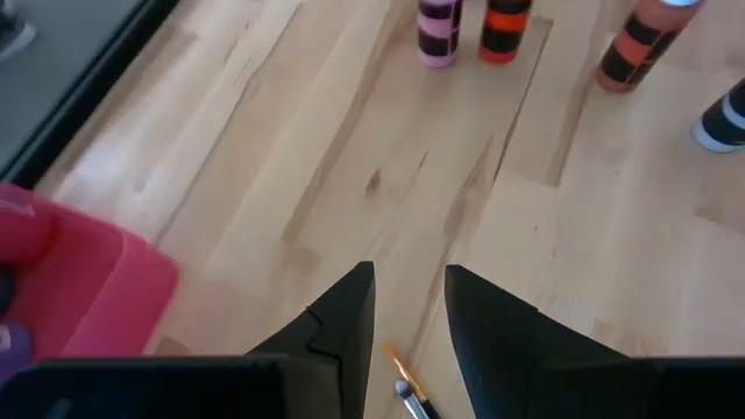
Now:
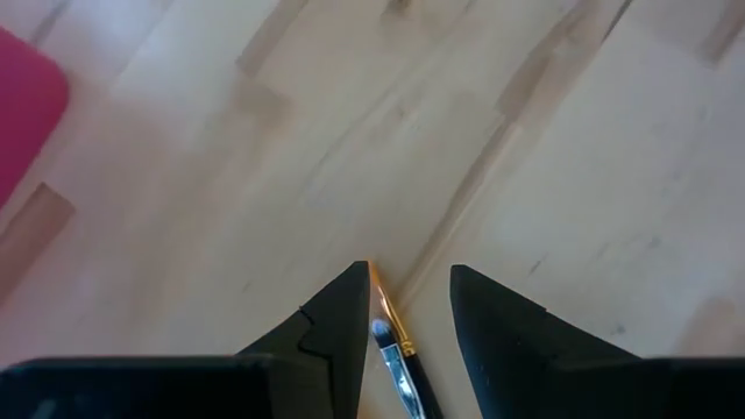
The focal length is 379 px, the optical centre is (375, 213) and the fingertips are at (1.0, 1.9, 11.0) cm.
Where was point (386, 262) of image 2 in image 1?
[397, 342]
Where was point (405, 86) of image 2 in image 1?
[386, 232]
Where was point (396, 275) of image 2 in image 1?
[404, 348]
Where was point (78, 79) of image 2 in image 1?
[182, 265]
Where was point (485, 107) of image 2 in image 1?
[436, 235]
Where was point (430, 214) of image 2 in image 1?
[417, 307]
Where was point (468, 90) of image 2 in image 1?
[424, 227]
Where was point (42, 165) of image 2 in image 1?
[164, 325]
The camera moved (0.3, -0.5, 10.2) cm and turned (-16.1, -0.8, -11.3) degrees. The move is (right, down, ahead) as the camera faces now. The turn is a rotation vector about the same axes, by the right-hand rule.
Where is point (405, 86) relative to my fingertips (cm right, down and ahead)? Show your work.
Match in image 1: (386, 232)
Lens distortion: small
With the camera's turn undone = (386, 232) rotated by (16.1, 0.8, 11.3) degrees = (398, 127)
Shift in y = 127 − 86 = 41 px
Pixels from centre = 127 − 213 = -86 px
Depth = (focal length × move down − pixels from centre × move ahead) / shift = (379 × (-0.5) − (-86) × 10.2) / 41 = (-189.5 − (-877.2)) / 41 = 687.7 / 41 = 16.8 cm
Right of the camera = (x − centre x) × depth / focal length = (405 − 375) × 16.8 / 379 = 1.3 cm
Down from the camera = (y − centre y) × depth / focal length = (86 − 213) × 16.8 / 379 = -5.6 cm
From the fingertips = (right, down, depth) − fingertips = (1.3, -5.6, 16.8) − (1.0, 1.9, 11.0) = (0.3, -7.5, 5.8) cm
If I closed now, would that point be between the fingertips? no
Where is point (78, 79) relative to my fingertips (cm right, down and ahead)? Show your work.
Match in image 1: (182, 265)
Lens distortion: small
With the camera's turn undone = (182, 265) rotated by (16.1, 0.8, 11.3) degrees = (190, 120)
Shift in x = 190 − 78 = 112 px
Pixels from centre = 190 − 375 = -185 px
Depth = (focal length × move right − pixels from centre × move ahead) / shift = (379 × 0.3 − (-185) × 10.2) / 112 = (113.7 − (-1887)) / 112 = 2000.7 / 112 = 17.9 cm
Right of the camera ≈ -14.3 cm
Down from the camera ≈ -6.4 cm
From the fingertips = (right, down, depth) − fingertips = (-14.3, -6.4, 17.9) − (1.0, 1.9, 11.0) = (-15.3, -8.3, 6.9) cm
If I closed now, would that point be between the fingertips? no
